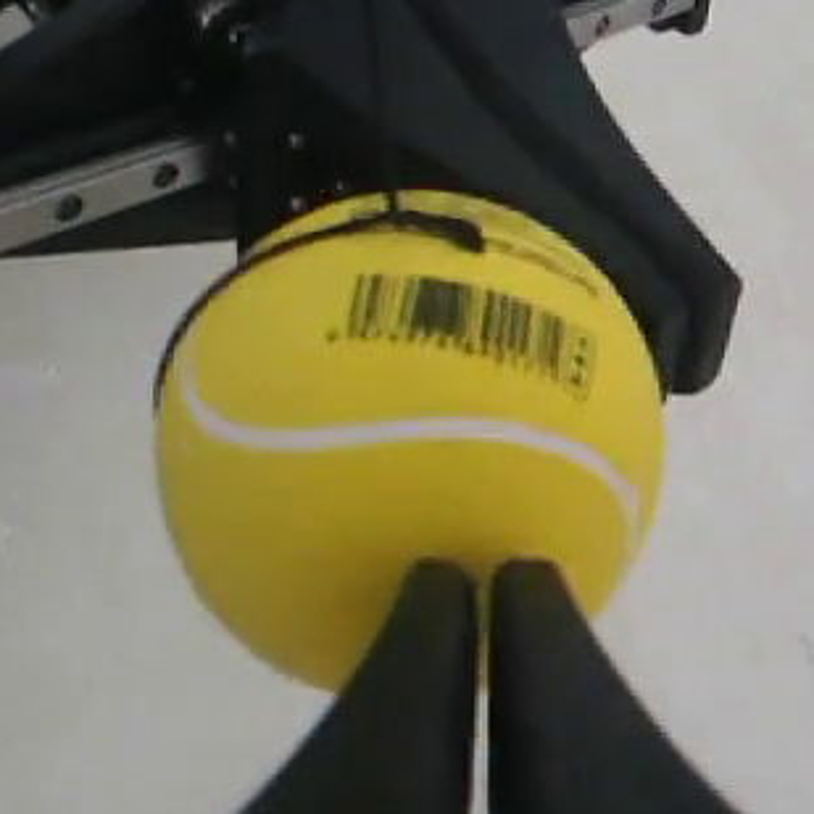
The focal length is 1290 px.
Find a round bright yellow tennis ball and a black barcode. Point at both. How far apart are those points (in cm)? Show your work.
Round bright yellow tennis ball: at (393, 396), depth: about 11.9 cm
Black barcode: at (478, 320), depth: about 12.4 cm
Difference in the image plane: about 1.0 cm
Depth difference = 12.4 - 11.9 = 0.5 cm
Straight-line distance = sqrt(difference in the image plane^2 + depth difference^2) = sqrt(1.0^2 + 0.5^2) = 1.1 cm
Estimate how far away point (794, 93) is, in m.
0.57
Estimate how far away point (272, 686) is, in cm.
36.3
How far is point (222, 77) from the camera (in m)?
0.21
